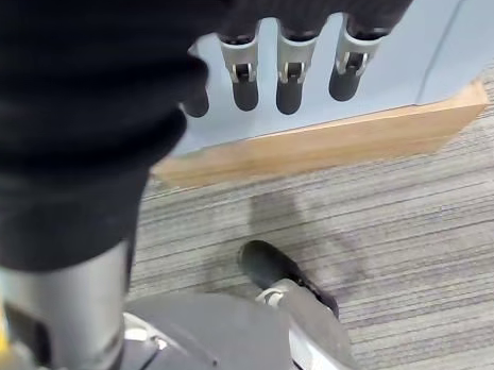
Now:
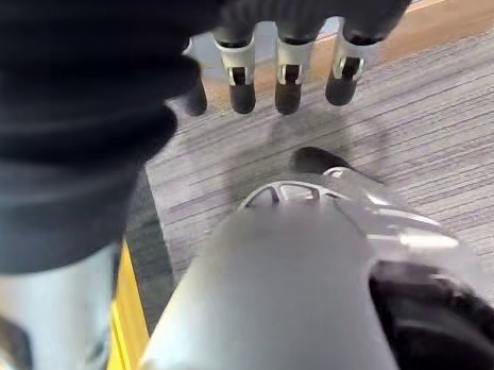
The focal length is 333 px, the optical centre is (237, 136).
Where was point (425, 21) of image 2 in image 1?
[378, 133]
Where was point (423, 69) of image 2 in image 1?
[379, 177]
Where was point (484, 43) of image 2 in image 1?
[437, 162]
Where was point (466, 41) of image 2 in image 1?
[420, 158]
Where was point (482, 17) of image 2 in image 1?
[433, 136]
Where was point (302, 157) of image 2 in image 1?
[249, 252]
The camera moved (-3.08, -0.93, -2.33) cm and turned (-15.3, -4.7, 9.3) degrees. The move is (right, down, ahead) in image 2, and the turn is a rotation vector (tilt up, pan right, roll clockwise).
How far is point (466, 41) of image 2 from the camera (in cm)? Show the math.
Same point in image 1: (420, 158)
Lens distortion: small
Corrected for the turn = (420, 158) rotated by (15.3, 4.7, -9.3) degrees = (458, 32)
Shift in y = 32 − 41 = -9 px, too small to triangulate
Depth by eye ≈ 57.3 cm
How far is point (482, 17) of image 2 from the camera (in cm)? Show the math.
Same point in image 1: (433, 136)
Lens distortion: small
Corrected for the turn = (433, 136) rotated by (15.3, 4.7, -9.3) degrees = (473, 4)
Shift in y = 4 − 17 = -13 px
Pixels from centre = 4 − 136 = -132 px
Depth = (focal length × move down − pixels from centre × move ahead) ÷ shift = (333 × (-0.93) − (-132) × (-2.33)) ÷ (-13) = (-309.69 − 307.56) ÷ (-13) = -617.25 ÷ (-13) = 47.5 cm
